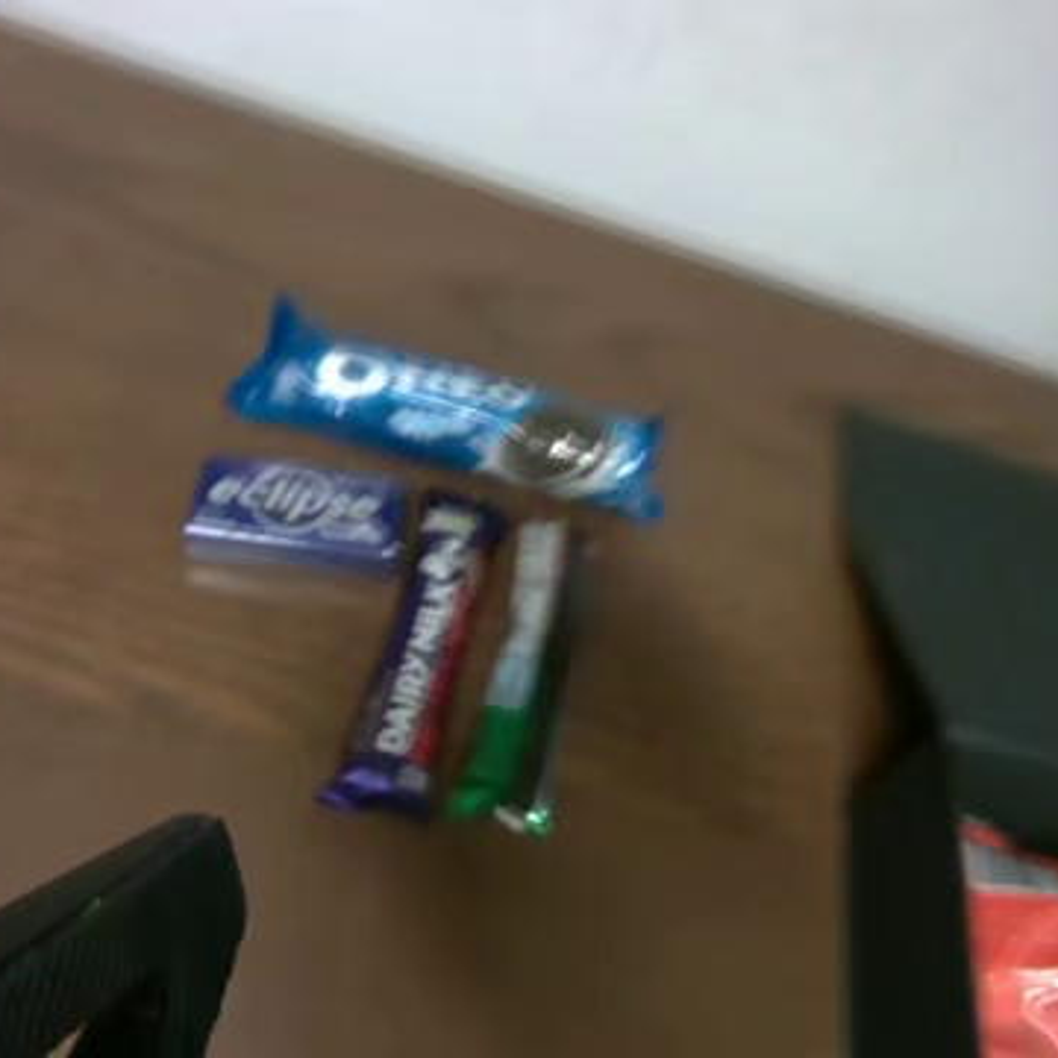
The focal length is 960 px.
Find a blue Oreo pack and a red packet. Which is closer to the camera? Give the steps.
Blue Oreo pack: at (439, 412), depth ≈ 40.5 cm
Red packet: at (1038, 900), depth ≈ 34.2 cm
Depths: 34.2 < 40.5
Closer: red packet
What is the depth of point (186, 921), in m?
0.087
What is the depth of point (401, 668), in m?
0.355
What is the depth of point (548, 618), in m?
0.383
